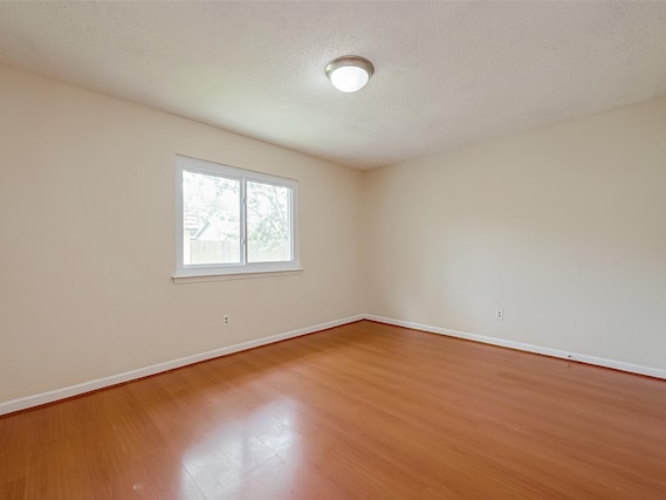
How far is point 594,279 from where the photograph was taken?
3.07 m

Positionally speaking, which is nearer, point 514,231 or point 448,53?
point 448,53

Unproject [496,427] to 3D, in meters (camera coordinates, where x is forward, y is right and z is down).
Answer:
(2.01, 1.09, 1.18)

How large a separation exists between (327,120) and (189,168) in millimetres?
1558

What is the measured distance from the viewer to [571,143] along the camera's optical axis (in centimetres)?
320

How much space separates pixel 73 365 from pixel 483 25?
3896mm

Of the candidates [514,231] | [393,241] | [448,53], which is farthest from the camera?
[393,241]

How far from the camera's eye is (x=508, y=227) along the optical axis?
3.66 m

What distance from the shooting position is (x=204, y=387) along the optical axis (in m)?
2.71

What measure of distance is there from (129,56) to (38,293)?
6.26 ft

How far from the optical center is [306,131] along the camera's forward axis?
141 inches

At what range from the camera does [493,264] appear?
149 inches

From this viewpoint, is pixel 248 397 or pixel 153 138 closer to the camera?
pixel 248 397

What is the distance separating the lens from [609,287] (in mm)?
2987

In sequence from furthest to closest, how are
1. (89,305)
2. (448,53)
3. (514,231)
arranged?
(514,231) → (89,305) → (448,53)

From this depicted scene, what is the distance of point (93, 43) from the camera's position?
206 centimetres

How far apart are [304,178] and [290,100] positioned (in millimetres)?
1641

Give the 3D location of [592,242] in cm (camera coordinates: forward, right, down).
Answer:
(308, 264, -7)

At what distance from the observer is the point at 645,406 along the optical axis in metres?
2.25

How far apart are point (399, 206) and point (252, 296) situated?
8.57 feet

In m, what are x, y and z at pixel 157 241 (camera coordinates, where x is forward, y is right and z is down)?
(3.02, -1.72, -0.08)

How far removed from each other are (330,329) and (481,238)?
8.18 feet

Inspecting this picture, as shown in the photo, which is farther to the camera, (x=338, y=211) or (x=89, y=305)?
(x=338, y=211)
